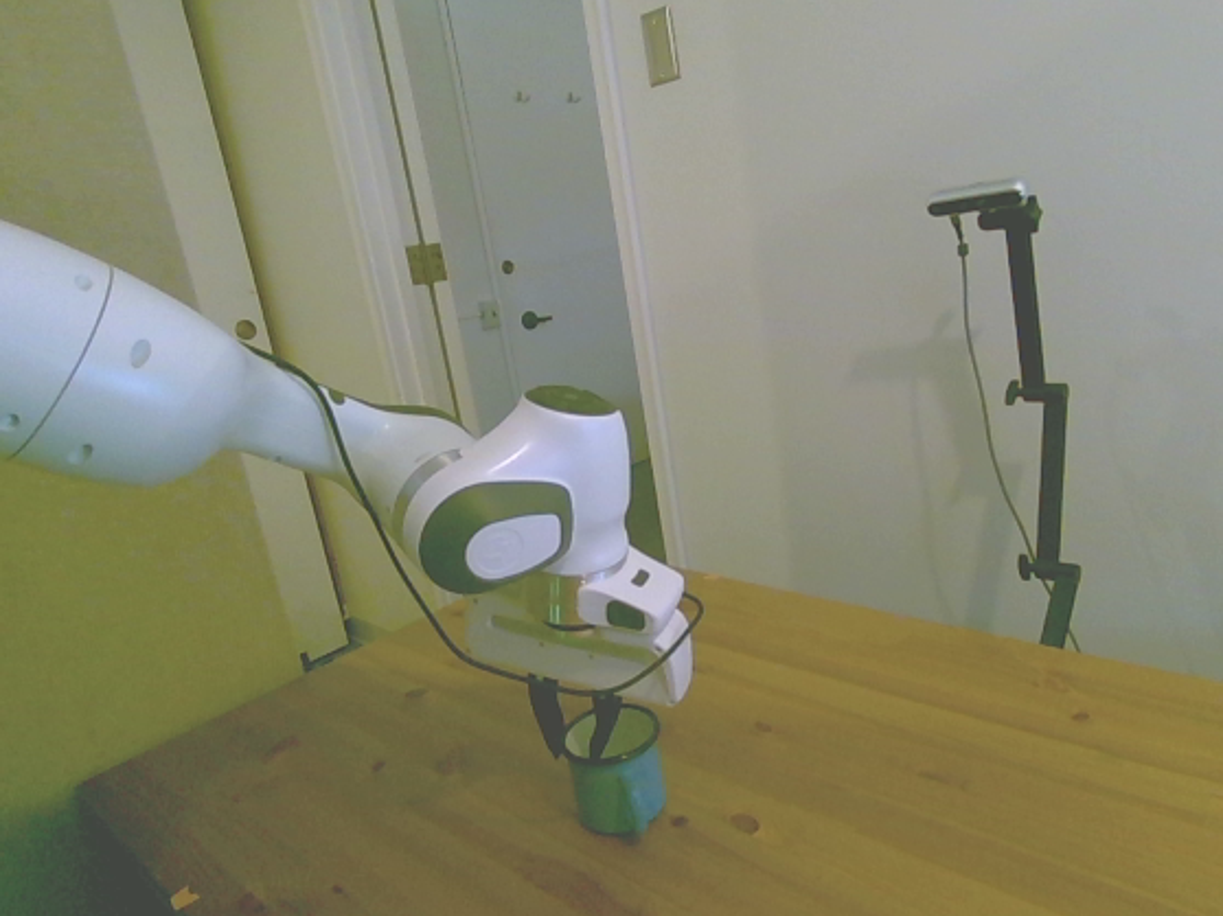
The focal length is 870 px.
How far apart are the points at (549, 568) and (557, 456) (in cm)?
10.1
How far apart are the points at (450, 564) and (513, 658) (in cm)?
19.1
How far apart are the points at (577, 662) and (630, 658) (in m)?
0.050
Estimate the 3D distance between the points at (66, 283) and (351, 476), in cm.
25.9
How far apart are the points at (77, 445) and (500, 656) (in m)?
0.391
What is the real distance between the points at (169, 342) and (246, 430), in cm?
13.6
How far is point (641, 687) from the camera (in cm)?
70.9
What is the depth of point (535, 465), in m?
0.607
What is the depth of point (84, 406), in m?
0.412
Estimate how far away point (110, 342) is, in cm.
41.5
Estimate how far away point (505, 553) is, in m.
0.593
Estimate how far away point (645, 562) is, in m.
0.711
